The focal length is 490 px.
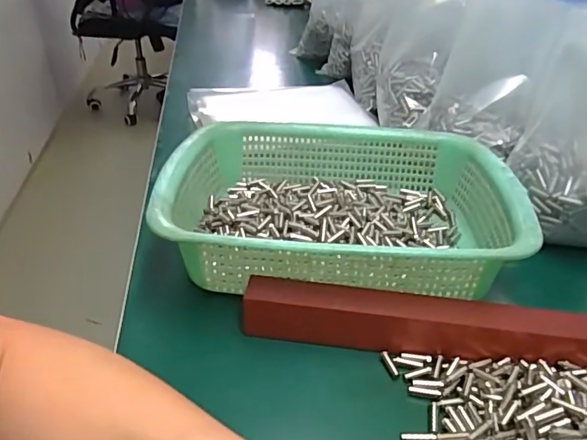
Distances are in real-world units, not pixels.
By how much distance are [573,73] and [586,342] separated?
0.855 ft

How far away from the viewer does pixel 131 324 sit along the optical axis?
1.296ft

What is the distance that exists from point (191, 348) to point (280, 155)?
1.125 feet

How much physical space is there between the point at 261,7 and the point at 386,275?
1.276m

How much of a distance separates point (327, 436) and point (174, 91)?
0.621 m

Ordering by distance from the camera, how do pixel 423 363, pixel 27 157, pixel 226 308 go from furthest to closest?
pixel 27 157
pixel 226 308
pixel 423 363

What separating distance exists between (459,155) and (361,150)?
104 mm

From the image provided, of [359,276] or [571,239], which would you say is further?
[571,239]

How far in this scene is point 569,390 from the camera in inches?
12.22

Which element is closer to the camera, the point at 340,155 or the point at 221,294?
the point at 221,294

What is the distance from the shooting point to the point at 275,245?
0.334 m

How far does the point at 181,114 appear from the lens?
0.731 metres

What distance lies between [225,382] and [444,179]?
30.8 cm

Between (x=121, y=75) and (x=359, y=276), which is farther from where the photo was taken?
(x=121, y=75)

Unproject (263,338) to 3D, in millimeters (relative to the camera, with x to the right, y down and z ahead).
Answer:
(-22, 90, 373)

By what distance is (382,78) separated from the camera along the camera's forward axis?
675mm

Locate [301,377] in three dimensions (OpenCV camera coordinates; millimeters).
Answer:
(6, 114, 357)

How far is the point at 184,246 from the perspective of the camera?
36.0 centimetres

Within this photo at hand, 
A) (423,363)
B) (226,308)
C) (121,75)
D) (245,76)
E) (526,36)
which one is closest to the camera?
(423,363)

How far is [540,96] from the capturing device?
498mm

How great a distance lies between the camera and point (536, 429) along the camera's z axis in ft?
0.939

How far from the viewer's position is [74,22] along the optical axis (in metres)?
2.386

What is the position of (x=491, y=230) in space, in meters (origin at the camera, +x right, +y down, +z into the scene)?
(0.172, 0.009, 0.411)
